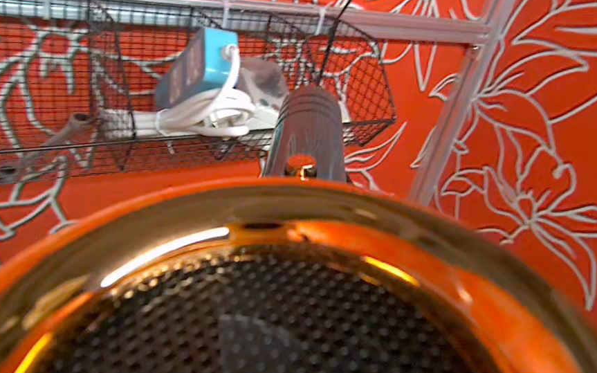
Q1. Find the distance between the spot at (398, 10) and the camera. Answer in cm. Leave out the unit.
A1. 74.0

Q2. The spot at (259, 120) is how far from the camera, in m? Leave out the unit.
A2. 0.507

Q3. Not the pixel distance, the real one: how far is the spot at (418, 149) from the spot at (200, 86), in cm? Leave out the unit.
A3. 65.0

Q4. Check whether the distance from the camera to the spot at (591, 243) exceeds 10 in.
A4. yep

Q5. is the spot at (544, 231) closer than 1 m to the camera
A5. yep

